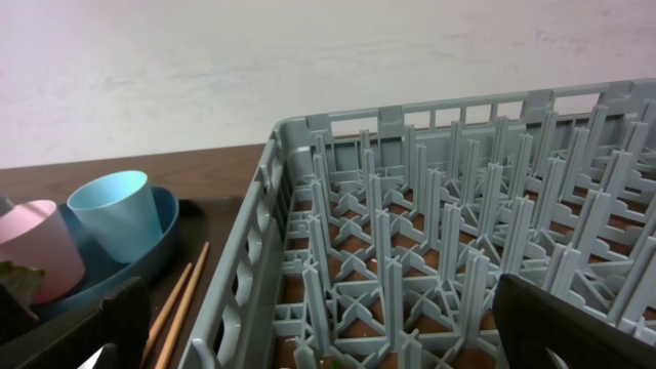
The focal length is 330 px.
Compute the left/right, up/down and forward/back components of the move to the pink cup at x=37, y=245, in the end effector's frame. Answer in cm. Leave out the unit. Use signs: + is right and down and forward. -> -26.3, 10.5, 17.6
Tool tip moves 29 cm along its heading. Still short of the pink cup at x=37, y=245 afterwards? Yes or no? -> no
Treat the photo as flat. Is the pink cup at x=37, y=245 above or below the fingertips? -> above
